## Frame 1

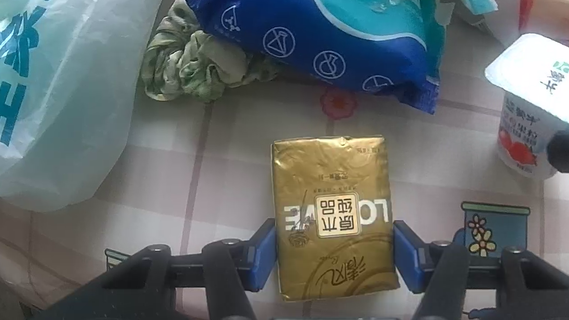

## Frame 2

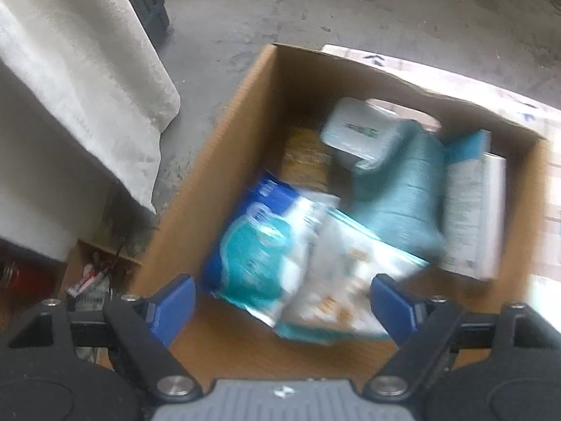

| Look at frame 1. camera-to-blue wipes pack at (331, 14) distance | 14.9 cm |
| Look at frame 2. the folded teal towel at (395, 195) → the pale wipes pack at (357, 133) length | 7.8 cm |
